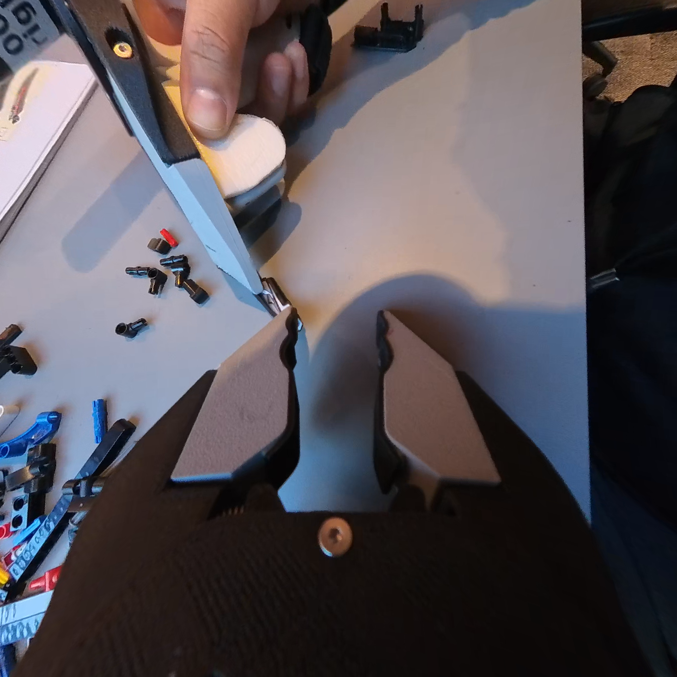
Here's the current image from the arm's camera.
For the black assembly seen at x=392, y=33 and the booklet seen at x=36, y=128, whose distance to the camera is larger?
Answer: booklet
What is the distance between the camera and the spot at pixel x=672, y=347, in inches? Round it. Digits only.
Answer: 6
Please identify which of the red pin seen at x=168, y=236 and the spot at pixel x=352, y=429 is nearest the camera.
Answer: spot at pixel x=352, y=429
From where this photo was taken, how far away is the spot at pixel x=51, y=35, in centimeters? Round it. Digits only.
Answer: 14
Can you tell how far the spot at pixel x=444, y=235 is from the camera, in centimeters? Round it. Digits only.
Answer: 16
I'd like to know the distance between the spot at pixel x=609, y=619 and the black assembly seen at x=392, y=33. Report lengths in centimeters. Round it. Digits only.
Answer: 30
